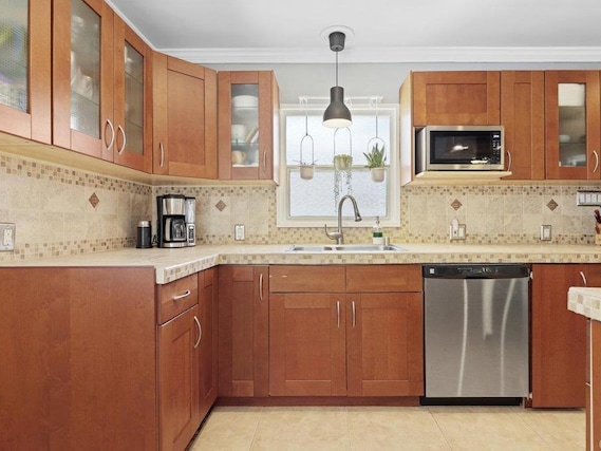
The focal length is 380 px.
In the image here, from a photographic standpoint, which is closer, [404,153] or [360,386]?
[360,386]

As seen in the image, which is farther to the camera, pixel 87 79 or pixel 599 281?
pixel 599 281

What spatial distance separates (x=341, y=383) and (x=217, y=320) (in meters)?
0.80

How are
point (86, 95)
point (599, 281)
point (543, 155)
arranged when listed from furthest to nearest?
1. point (543, 155)
2. point (599, 281)
3. point (86, 95)

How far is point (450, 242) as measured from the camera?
2.86m

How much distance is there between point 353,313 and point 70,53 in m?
1.81

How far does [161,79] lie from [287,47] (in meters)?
1.01

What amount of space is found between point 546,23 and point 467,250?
1650 mm

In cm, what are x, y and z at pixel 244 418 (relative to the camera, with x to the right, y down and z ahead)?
(-31, 108, 216)

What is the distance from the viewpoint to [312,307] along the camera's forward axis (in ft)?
7.21

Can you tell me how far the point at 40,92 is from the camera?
1.39m

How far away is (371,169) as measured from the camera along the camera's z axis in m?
2.83

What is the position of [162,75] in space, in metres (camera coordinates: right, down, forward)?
(-0.83, -0.90, 2.34)

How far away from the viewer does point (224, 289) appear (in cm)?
223

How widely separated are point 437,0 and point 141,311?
2.31m

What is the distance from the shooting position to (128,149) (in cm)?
205

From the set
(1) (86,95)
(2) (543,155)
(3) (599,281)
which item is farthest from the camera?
(2) (543,155)

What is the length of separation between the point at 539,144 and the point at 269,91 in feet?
5.97

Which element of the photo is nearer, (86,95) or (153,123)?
(86,95)

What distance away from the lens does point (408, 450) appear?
183cm

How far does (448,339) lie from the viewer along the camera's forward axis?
2.15 metres

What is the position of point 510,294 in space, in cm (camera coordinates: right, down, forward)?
(119, 39, 214)

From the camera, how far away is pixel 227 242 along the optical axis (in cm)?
292
